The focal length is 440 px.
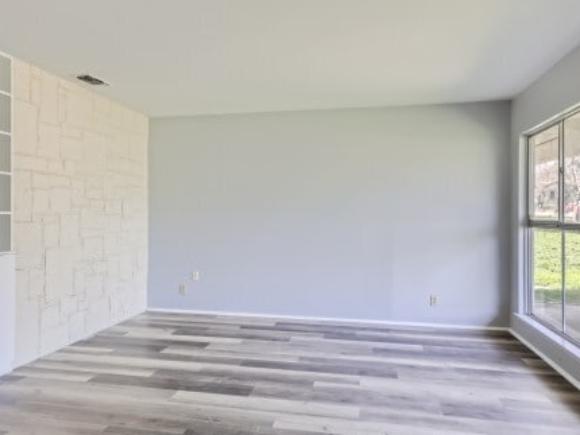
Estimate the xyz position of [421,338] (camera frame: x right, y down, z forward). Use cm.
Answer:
(127, 118, 431)

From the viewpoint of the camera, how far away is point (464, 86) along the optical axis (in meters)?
4.09

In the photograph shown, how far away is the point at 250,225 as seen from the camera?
5105 mm

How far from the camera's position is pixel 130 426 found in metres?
2.44

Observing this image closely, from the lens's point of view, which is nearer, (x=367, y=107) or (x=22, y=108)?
(x=22, y=108)

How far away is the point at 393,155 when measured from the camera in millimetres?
4837

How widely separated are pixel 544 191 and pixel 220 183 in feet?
10.9

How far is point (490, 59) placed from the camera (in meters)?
3.38

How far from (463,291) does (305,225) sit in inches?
71.5

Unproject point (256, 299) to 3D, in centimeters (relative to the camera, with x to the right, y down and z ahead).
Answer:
(-39, 96, 511)

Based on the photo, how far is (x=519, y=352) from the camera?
12.9 feet

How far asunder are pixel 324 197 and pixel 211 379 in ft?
8.09

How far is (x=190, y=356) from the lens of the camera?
368 cm

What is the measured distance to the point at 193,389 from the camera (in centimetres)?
298

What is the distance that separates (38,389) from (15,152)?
1.75 metres

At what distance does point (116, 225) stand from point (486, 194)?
3.93 m

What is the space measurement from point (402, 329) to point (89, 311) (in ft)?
10.4

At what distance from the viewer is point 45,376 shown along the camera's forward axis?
315 centimetres

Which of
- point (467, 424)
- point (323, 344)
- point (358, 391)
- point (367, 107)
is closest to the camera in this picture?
point (467, 424)

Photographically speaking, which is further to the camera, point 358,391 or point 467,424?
point 358,391

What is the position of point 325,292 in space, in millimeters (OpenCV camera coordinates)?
(397, 852, 4966)

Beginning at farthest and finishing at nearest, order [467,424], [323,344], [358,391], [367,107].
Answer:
[367,107] → [323,344] → [358,391] → [467,424]

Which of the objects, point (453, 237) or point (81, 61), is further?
point (453, 237)
